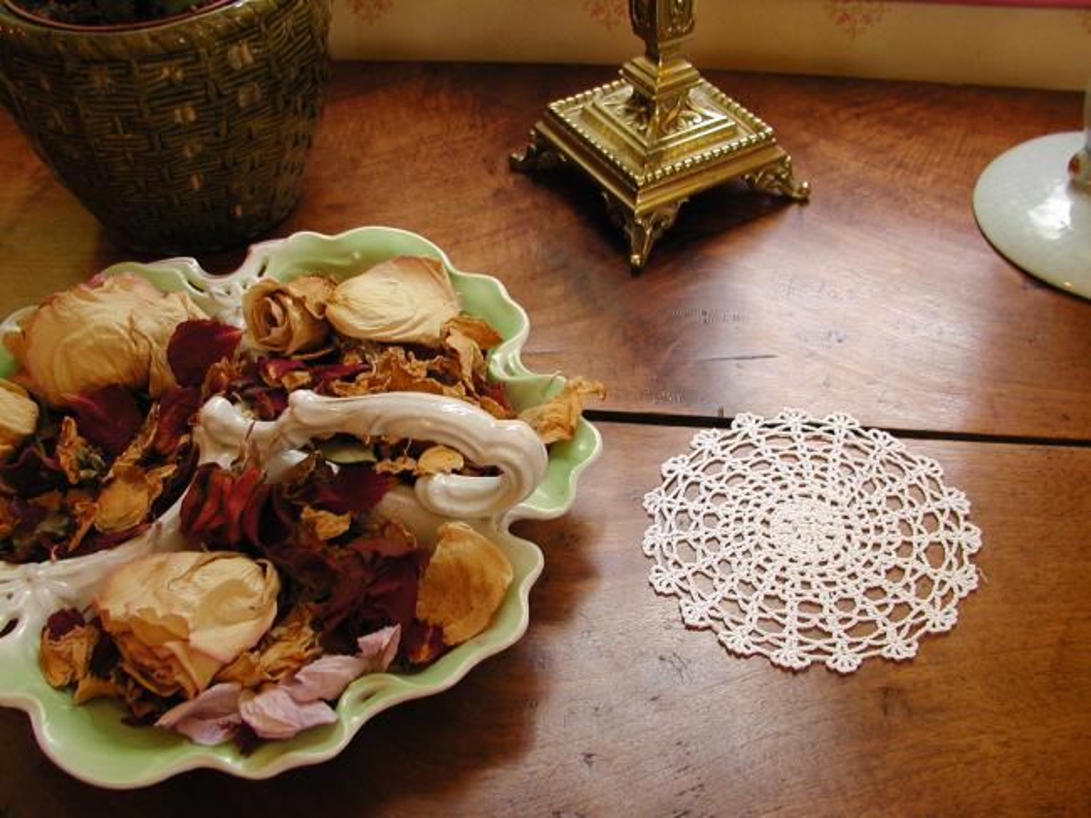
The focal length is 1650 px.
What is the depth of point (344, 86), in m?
0.826
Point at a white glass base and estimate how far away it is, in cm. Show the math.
Position in the image: (1039, 212)
Edges: (1017, 145), (1068, 291)
Size in the image = sqrt((1068 - 1017)^2 + (291 - 145)^2) = 155 px
Actual size ≈ 6.8 cm
Depth = focal length * actual size / size in the image = 1650 * 6.8 / 155 = 72.4 cm
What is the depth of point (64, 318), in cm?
58.0
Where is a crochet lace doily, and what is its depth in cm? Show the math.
Position in the image: (811, 540)
Edges: (647, 509), (976, 570)
Size in the image = sqrt((976 - 647)^2 + (570 - 509)^2) = 335 px
Actual size ≈ 12.2 cm
Depth = focal length * actual size / size in the image = 1650 * 12.2 / 335 = 60.1 cm
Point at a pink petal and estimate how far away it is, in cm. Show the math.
Position in the image: (344, 667)
Edges: (291, 696), (400, 634)
Size in the image = sqrt((400 - 291)^2 + (696 - 634)^2) = 125 px
Actual size ≈ 3.9 cm
Depth = focal length * actual size / size in the image = 1650 * 3.9 / 125 = 51.5 cm
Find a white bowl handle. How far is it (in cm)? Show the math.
Position in the image: (398, 424)
Edges: (200, 414), (546, 464)
Size in the image = sqrt((546 - 200)^2 + (464 - 414)^2) = 350 px
Actual size ≈ 11.2 cm
Depth = focal length * actual size / size in the image = 1650 * 11.2 / 350 = 52.8 cm
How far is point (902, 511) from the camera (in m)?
0.609
